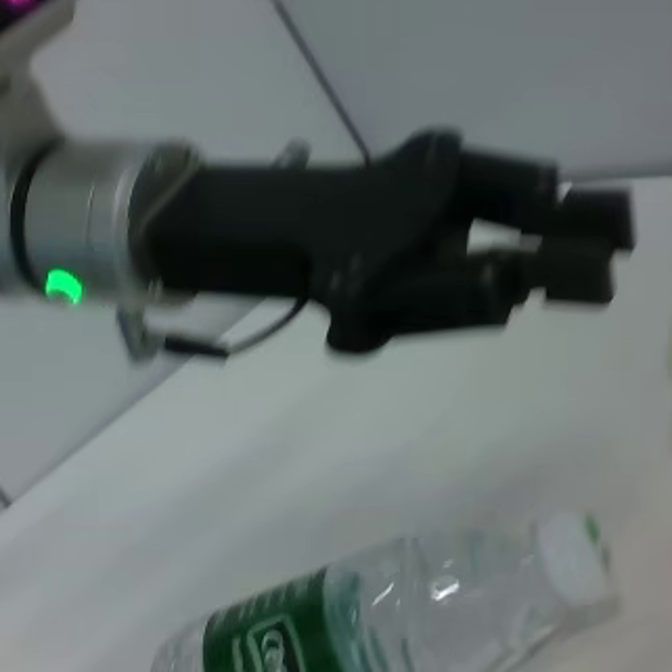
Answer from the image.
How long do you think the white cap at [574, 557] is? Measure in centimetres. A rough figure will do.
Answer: Roughly 3 cm
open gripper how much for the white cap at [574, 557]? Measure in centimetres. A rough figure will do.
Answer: Roughly 2 cm
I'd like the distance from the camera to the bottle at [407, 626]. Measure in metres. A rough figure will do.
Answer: Roughly 0.45 m
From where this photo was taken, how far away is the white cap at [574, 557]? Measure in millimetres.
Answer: Roughly 433 mm
